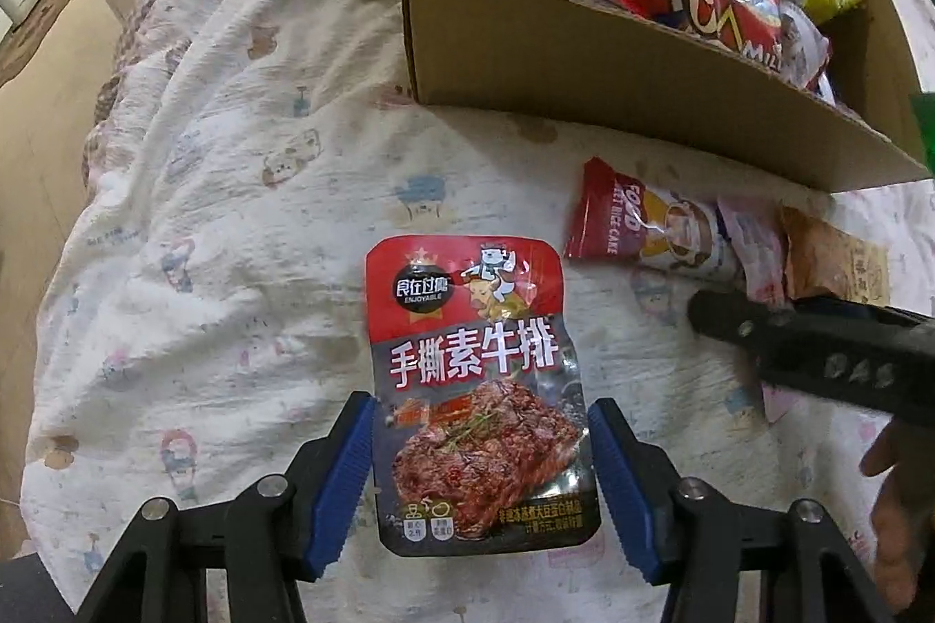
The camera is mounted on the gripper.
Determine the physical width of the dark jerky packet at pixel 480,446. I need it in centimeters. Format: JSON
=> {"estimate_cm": 5.5}
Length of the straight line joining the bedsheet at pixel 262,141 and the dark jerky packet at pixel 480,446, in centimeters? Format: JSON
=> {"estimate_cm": 15.8}
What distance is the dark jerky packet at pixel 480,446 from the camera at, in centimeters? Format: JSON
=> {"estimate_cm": 10.4}
